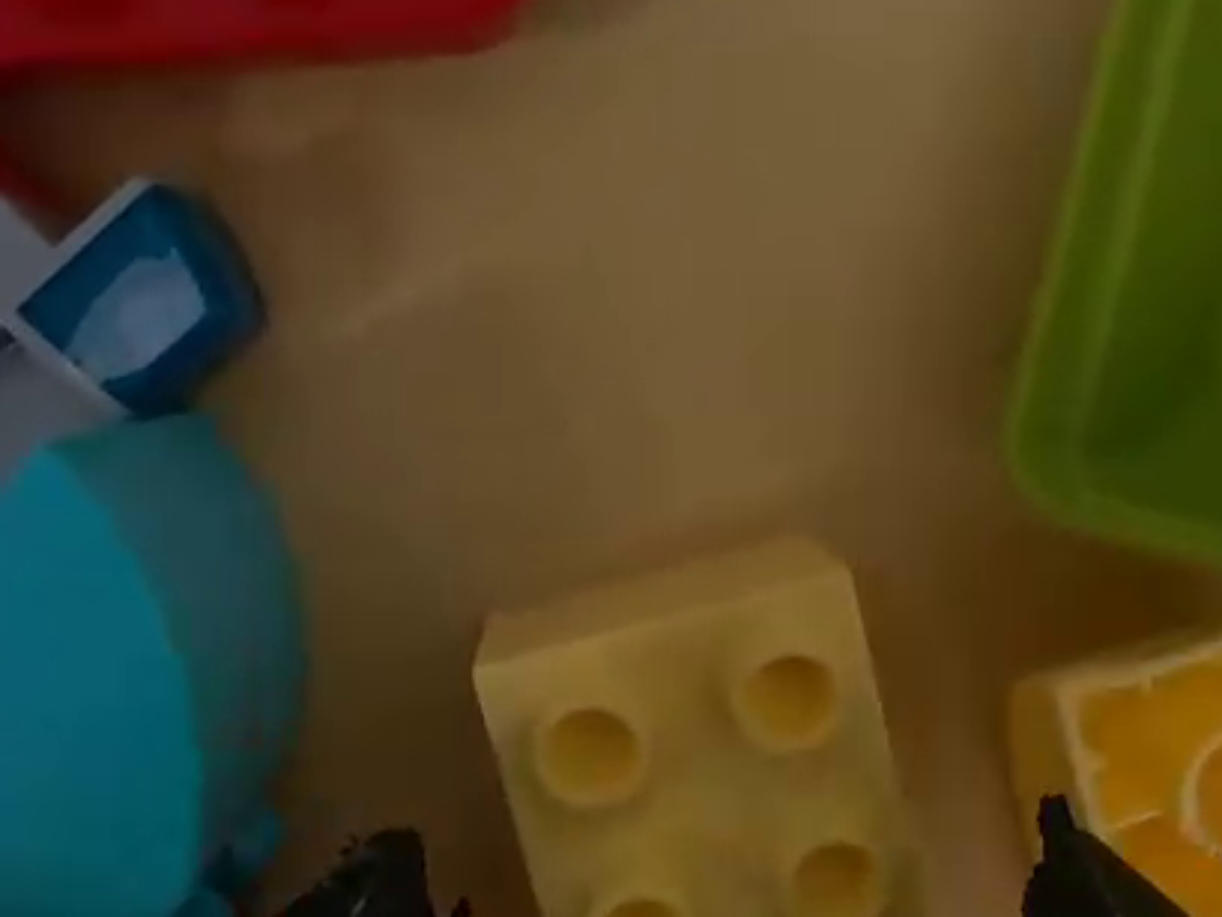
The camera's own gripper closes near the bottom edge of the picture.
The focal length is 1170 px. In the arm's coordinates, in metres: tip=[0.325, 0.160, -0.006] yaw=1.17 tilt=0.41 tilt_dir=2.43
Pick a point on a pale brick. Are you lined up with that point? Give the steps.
Pale brick: at (715, 825)
Spot straight below the gripper: (716, 873)
Gap right in the image ≈ 0.000 m
Gap up in the image ≈ 0.004 m
Image right, in the arm's axes = (cos(yaw), sin(yaw)) = (cos(1.17), sin(1.17)) = (0.390, 0.921)
Image up, in the arm's axes = (-sin(yaw), cos(yaw)) = (-0.921, 0.390)
Move = gap right × image right + gap up × image up = 0.000 × (0.390, 0.921) + 0.004 × (-0.921, 0.390) = (-0.004, 0.002) m
Target = tip + move = (0.325, 0.160) + (-0.004, 0.002) = (0.321, 0.162) m
Distance to move = √((-0.004)² + 0.002²) = 0.004 m
Lined up (within 0.02 m)? 0.004 < 0.02, so yes
